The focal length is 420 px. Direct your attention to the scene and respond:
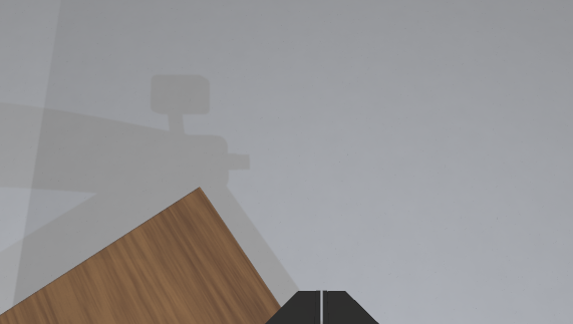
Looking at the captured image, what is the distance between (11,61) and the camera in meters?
1.598

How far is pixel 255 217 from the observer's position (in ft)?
4.046

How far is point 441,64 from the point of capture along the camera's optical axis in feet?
4.625

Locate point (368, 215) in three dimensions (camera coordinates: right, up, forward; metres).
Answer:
(0.238, -0.153, 1.199)

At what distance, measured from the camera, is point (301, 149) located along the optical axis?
51.82 inches

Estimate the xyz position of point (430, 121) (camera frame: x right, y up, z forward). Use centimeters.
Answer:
(45.9, 12.7, 131.4)

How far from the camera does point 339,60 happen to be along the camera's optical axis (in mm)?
1459

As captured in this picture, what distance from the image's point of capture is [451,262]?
1114mm

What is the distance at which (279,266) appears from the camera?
45.75 inches

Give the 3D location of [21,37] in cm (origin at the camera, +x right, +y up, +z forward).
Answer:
(-97.3, 46.0, 164.9)

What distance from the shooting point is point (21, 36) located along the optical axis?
65.02 inches

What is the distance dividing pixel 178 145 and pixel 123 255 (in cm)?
113.2

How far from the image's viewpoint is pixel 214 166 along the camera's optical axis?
4.339 ft
